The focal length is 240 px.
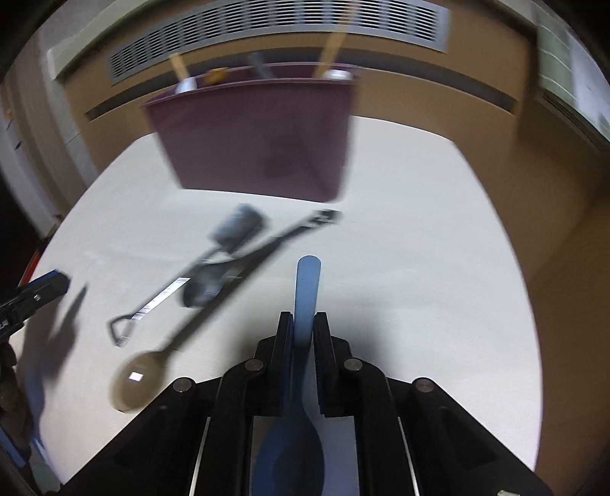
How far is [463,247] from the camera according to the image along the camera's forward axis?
16.4 centimetres

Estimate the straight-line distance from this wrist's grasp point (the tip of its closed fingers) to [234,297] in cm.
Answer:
5.0

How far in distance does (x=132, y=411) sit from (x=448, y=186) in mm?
339

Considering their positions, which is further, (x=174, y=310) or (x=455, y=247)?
(x=455, y=247)

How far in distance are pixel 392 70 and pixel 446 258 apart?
28.4cm

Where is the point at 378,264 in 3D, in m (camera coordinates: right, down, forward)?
(0.052, 0.004, 0.158)

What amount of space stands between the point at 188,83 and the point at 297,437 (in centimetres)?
29.3

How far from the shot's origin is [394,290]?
0.145 metres

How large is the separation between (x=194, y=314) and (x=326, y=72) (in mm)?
215

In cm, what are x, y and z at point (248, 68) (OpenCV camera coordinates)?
(-5.4, -18.4, 16.8)

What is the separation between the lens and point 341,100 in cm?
12.4

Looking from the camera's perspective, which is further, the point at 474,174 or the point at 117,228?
the point at 474,174

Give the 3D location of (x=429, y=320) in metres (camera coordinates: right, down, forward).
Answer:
(0.080, 0.040, 0.131)

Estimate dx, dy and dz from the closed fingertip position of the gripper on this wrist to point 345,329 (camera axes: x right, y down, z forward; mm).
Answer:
(23, 5, 3)

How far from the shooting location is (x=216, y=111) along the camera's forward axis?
0.142 metres

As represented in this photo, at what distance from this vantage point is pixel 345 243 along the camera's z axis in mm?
170

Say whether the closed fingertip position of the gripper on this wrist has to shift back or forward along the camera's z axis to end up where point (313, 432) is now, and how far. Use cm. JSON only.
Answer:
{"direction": "back", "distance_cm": 3.3}

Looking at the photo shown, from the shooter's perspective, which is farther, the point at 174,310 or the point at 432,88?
the point at 432,88

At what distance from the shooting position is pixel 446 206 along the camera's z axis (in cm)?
19.2

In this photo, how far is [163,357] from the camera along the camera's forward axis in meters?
0.120

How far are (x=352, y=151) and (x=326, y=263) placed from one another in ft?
0.524

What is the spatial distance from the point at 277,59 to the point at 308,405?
0.400 m

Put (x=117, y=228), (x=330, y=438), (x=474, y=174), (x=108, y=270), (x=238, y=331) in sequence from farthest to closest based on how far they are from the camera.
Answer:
(x=474, y=174)
(x=117, y=228)
(x=108, y=270)
(x=238, y=331)
(x=330, y=438)

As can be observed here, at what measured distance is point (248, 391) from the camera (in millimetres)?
65

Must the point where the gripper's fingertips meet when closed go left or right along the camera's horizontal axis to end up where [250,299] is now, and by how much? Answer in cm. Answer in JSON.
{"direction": "left", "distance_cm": 3.5}

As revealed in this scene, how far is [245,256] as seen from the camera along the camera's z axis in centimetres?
16.5

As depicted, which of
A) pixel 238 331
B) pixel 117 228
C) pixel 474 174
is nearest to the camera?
pixel 238 331
